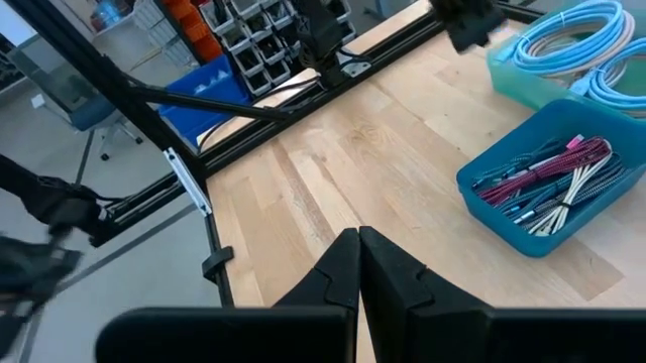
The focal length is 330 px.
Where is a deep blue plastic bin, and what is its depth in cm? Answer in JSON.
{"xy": [566, 119], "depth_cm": 43.0}
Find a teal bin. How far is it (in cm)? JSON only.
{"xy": [532, 90], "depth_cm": 48.6}
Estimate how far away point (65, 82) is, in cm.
293.5
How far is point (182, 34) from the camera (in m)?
2.376
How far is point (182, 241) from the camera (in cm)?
194.6
